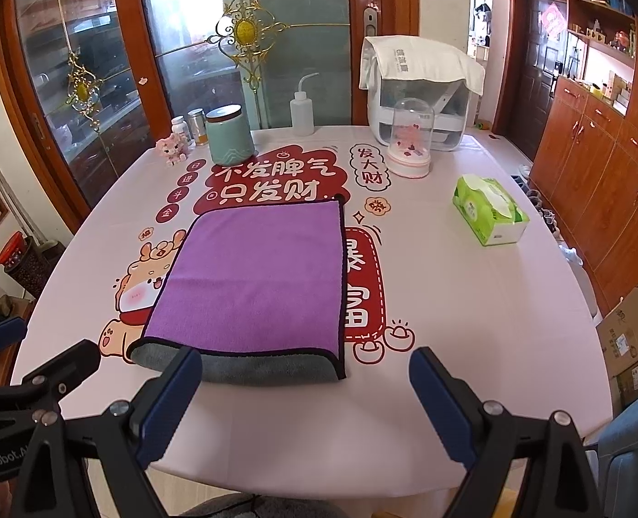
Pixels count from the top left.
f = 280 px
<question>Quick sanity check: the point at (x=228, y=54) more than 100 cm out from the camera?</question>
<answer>no</answer>
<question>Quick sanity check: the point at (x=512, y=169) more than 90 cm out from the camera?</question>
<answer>yes</answer>
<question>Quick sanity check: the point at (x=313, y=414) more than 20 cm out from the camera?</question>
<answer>yes</answer>
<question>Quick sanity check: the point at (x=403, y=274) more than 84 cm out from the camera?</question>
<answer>no</answer>
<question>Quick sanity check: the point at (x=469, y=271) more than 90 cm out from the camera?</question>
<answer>no</answer>
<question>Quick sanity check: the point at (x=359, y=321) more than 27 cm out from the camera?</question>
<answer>yes</answer>
